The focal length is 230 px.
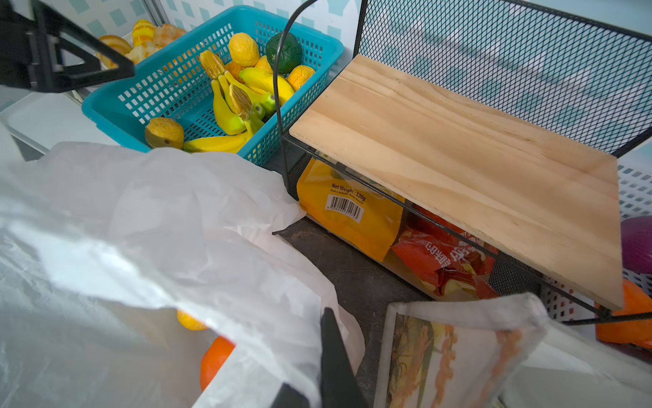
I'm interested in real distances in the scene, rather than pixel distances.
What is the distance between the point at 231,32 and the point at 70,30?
0.33 meters

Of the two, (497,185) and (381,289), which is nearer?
(497,185)

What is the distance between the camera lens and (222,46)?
471 mm

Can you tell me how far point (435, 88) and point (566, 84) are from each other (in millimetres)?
147

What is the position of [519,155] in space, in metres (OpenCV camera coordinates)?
(0.192, -0.035, 0.220)

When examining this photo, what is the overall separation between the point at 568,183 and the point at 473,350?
183 millimetres

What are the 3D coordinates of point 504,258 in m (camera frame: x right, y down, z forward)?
(0.148, 0.047, 0.183)

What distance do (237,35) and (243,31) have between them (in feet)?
0.22

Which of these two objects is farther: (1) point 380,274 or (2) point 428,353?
(1) point 380,274

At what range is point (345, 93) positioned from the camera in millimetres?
257

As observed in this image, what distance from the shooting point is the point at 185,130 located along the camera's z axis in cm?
44.6

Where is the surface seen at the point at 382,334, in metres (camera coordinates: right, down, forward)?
(0.079, 0.166, 0.291)

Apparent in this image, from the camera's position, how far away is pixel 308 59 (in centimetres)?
45.8

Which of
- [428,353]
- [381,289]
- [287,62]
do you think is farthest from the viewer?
[287,62]

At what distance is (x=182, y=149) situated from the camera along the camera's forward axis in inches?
15.09

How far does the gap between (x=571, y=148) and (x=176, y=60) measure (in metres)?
0.57

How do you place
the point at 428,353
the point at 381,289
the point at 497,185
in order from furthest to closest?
1. the point at 381,289
2. the point at 497,185
3. the point at 428,353

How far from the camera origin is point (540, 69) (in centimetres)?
26.4

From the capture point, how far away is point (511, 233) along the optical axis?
0.597 ft

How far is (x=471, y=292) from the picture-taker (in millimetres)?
236

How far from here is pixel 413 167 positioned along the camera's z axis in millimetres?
211

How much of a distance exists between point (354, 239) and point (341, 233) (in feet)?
0.07

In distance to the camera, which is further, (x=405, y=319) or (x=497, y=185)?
(x=405, y=319)
